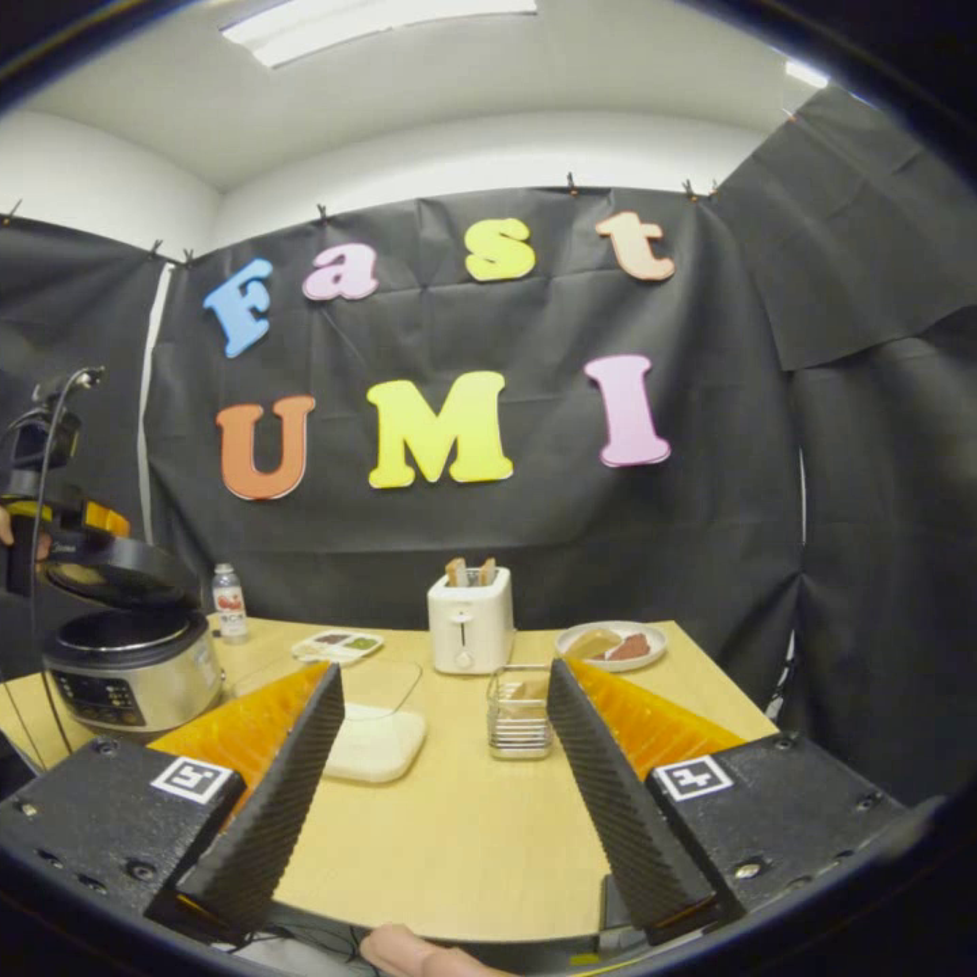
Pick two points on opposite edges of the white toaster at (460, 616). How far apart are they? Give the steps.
Actual span ≈ 13.8 cm
Edge pixels: (428, 616), (512, 616)
Span in the image = 512 − 428 = 84 px
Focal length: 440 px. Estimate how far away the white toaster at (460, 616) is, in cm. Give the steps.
Depth = focal length × actual span / span in the image = 440 × 13.8 / 84 = 72.3 cm
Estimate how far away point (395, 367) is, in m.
1.097
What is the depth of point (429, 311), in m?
1.087
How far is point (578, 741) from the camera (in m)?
0.105
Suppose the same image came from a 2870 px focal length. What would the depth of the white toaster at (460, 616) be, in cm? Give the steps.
Depth = focal length × actual span / span in the image = 2870 × 13.8 / 84 = 471.5 cm
